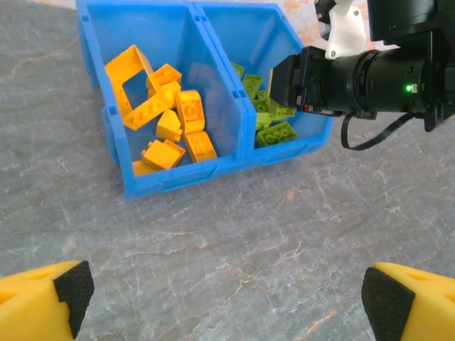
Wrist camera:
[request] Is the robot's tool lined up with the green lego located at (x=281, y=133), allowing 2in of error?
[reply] No.
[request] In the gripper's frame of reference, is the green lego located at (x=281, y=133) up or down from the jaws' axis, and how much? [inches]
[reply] Go 2.7in down.
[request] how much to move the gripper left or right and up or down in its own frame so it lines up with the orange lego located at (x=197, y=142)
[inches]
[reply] Go 1.7in left and 2.5in down.
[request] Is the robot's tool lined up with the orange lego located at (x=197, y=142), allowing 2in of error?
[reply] No.
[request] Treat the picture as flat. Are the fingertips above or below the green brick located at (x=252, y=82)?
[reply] The fingertips appear below the green brick located at (x=252, y=82) in the picture.
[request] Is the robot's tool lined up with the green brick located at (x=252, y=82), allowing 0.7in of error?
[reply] No.
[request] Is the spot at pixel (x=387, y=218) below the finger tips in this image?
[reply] No.
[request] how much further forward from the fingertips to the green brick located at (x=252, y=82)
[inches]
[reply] I'd say 17.6in.
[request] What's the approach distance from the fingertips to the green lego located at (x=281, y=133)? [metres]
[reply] 0.365m or so.
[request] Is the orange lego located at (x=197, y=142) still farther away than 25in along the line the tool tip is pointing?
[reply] No.
